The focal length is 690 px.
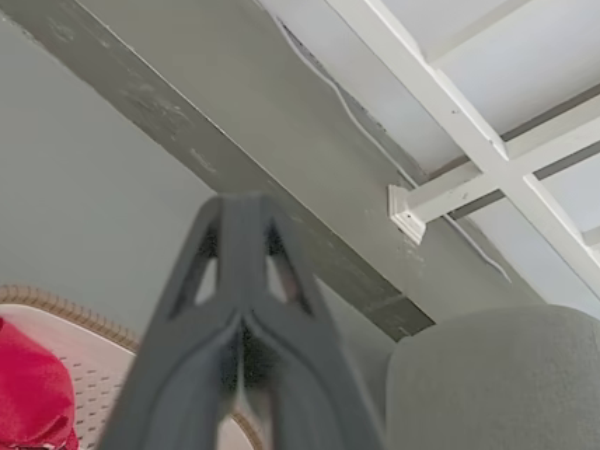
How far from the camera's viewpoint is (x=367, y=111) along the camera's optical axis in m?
1.160

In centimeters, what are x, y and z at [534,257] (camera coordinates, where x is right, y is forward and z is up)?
(43.5, 135.0, -5.8)

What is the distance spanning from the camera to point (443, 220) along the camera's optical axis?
119.7 cm

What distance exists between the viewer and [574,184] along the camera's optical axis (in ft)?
4.004

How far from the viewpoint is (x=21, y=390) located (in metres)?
0.428

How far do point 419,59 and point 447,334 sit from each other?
0.328 m

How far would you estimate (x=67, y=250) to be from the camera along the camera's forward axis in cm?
62.6

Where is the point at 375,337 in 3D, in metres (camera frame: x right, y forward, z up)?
(0.101, 0.979, -0.153)

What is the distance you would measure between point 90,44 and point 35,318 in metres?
0.380

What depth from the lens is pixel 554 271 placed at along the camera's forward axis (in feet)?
4.515

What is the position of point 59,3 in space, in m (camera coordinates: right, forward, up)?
(-0.247, 0.672, 0.229)

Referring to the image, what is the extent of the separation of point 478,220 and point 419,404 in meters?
0.643

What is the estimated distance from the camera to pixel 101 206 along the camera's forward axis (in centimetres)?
68.4

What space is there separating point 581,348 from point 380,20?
41.1 centimetres

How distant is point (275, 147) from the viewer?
2.814 ft

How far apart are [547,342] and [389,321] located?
13.03 inches

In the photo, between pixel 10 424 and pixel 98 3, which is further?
pixel 98 3

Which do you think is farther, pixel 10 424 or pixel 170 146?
pixel 170 146

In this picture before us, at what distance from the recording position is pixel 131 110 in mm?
761

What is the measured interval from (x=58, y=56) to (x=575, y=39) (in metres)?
0.792
